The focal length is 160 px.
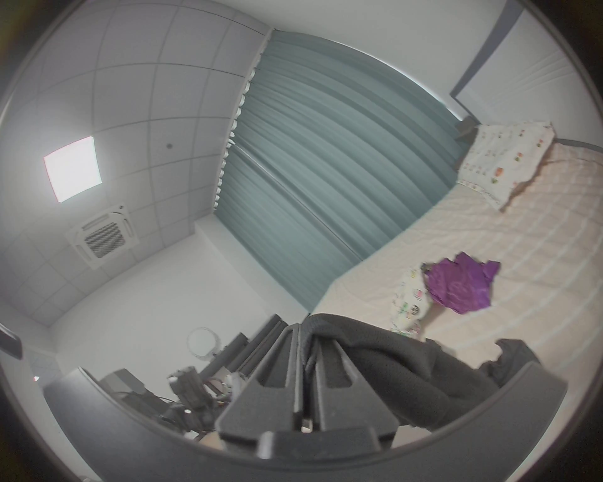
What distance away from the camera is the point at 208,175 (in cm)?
239.6

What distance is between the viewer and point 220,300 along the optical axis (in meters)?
2.649

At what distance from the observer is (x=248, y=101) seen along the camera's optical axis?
5.512 feet

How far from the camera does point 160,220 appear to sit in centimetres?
214.7

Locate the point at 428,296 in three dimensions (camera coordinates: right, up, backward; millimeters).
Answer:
(388, -166, -401)

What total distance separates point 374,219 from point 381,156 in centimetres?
63.5

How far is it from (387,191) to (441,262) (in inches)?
47.94

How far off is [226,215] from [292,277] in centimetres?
173.4

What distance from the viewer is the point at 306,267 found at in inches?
97.47

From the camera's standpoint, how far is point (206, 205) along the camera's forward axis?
2.888 m

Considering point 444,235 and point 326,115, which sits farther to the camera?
point 326,115

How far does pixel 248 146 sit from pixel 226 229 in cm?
176.7

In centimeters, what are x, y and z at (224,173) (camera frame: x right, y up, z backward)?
(-131.4, 117.1, -251.3)

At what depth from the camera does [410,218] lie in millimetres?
1410

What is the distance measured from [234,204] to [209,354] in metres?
2.572

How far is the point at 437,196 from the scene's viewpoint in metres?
1.184

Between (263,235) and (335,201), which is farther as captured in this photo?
(263,235)

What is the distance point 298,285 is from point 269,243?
879 millimetres

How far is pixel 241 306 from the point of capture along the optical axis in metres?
2.758

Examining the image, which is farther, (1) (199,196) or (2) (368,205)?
(1) (199,196)

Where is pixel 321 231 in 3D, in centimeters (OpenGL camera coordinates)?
(26.1, 12.0, -203.2)

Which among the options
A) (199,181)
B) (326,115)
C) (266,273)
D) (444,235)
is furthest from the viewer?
(266,273)

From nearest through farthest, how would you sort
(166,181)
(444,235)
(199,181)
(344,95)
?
(444,235)
(344,95)
(166,181)
(199,181)
